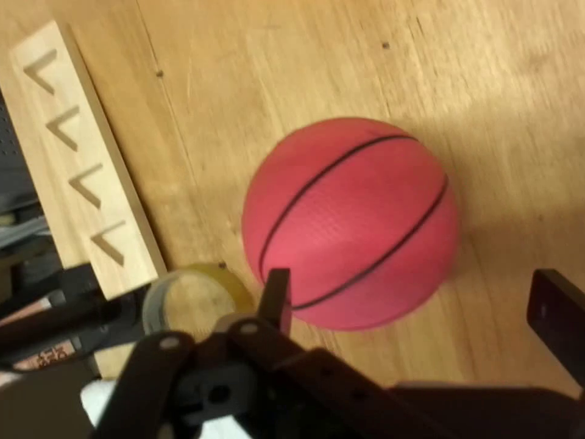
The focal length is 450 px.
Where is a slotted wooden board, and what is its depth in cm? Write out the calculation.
Location: (104, 211)
Edge pixels: (24, 40), (125, 291)
Apparent size = sqrt((125 - 24)^2 + (291 - 40)^2) = 271 px
Real size ≈ 21.2 cm
Distance from the camera = focal length * real size / apparent size = 450 * 21.2 / 271 = 35.2 cm
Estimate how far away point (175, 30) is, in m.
0.329
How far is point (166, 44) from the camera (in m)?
0.333
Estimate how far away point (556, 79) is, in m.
0.268
